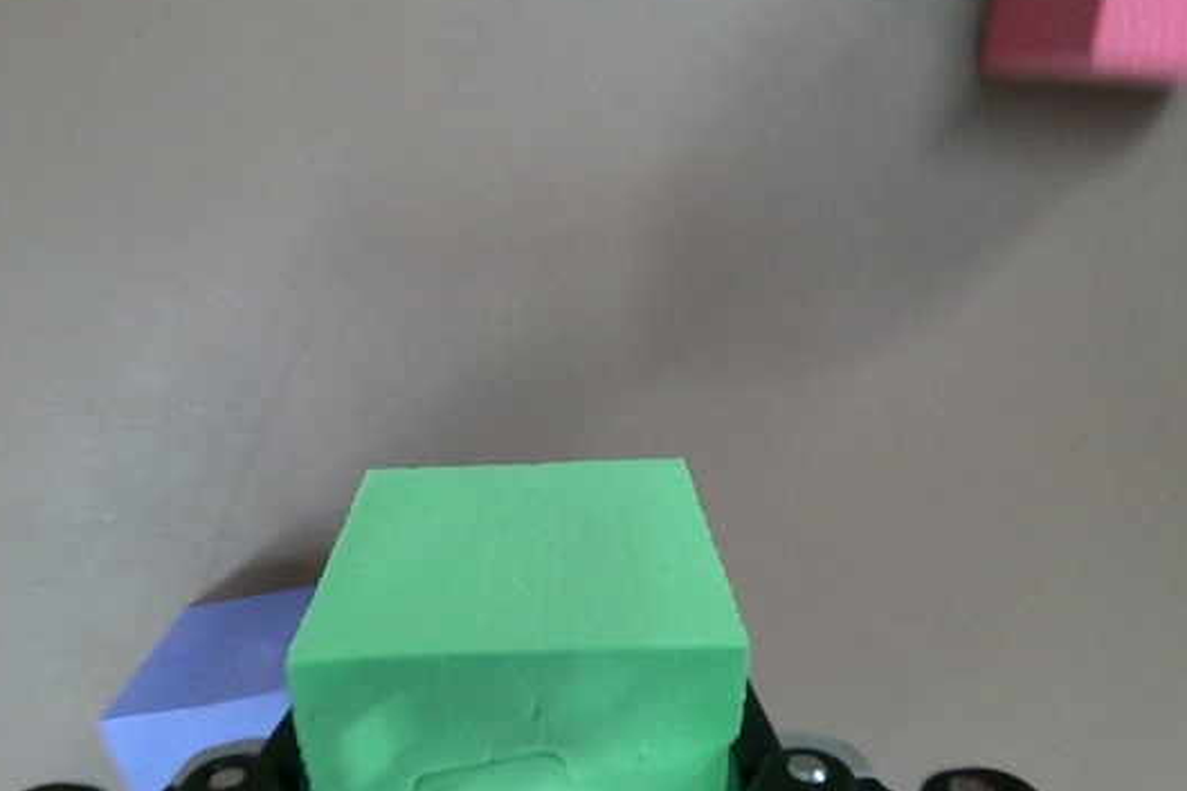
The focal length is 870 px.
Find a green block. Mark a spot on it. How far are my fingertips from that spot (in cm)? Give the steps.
Where the fingertips would meet: at (532, 682), depth ~ 16.4 cm
Green block: at (522, 648), depth ~ 10.7 cm
Forward = object depth - fingertip depth = 10.7 - 16.4 = -5.7 cm
Right of the fingertips ~ 0.2 cm
Down from the fingertips ~ -2.5 cm
Straight-line distance = sqrt(forward**2 + right**2 + down**2) = sqrt((-5.7)**2 + 0.2**2 + (-2.5)**2) = 6.2 cm
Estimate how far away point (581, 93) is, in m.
0.25
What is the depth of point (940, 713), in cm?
32.2
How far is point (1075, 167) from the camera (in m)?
0.26
